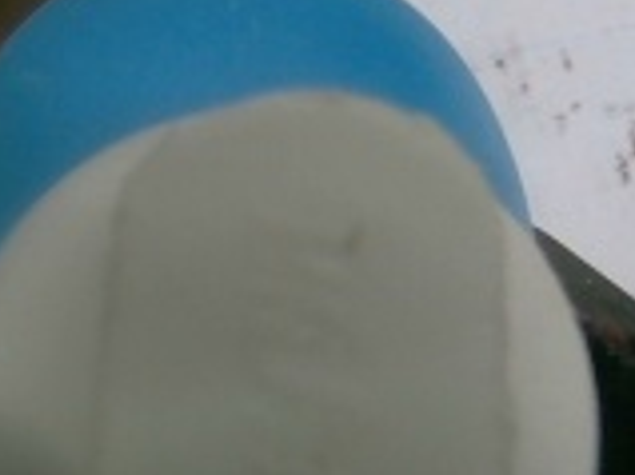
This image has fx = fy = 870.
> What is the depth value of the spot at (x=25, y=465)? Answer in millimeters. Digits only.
59
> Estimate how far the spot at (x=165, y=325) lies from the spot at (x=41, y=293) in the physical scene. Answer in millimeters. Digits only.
10
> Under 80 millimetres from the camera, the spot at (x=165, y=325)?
Yep.
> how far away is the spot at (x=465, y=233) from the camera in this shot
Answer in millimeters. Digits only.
67
